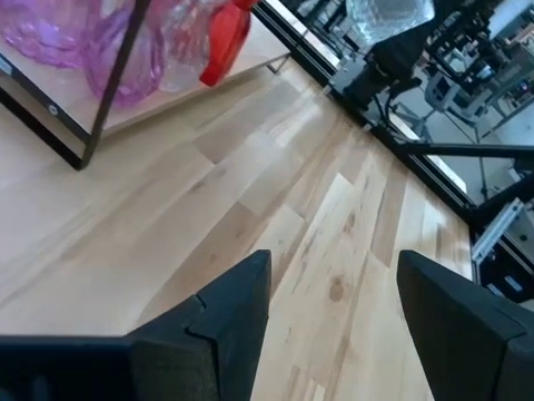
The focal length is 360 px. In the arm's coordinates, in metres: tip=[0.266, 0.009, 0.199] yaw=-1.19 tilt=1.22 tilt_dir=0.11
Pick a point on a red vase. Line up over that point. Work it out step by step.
Red vase: pixel (229, 22)
Where the gripper would land: below the picture
Offset right in the picture ≈ -0.050 m
Offset up in the picture ≈ 0.323 m
Picture right, in the arm's axes = (cos(yaw), sin(yaw)) = (cos(-1.19), sin(-1.19)) = (0.372, -0.928)
Picture up, in the arm's axes = (-sin(yaw), cos(yaw)) = (0.928, 0.372)
Move = offset right × picture right + offset up × picture up = -0.050 × (0.372, -0.928) + 0.323 × (0.928, 0.372) = (0.281, 0.167) m
Target = tip + move = (0.266, 0.009) + (0.281, 0.167) = (0.547, 0.176) m
Length of the move = √(0.281² + 0.167²) = 0.327 m
Lined up before moving (within 0.02 m)? 0.327 ≥ 0.02, so no
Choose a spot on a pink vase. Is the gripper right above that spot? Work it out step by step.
Pink vase: pixel (43, 26)
Where the gripper would land: below the picture
Offset right in the picture ≈ -0.166 m
Offset up in the picture ≈ 0.223 m
Picture right, in the arm's axes = (cos(yaw), sin(yaw)) = (cos(-1.19), sin(-1.19)) = (0.372, -0.928)
Picture up, in the arm's axes = (-sin(yaw), cos(yaw)) = (0.928, 0.372)
Move = offset right × picture right + offset up × picture up = -0.166 × (0.372, -0.928) + 0.223 × (0.928, 0.372) = (0.145, 0.237) m
Target = tip + move = (0.266, 0.009) + (0.145, 0.237) = (0.411, 0.246) m
Length of the move = √(0.145² + 0.237²) = 0.278 m
Lined up (within 0.02 m)? 0.278 ≥ 0.02, so no
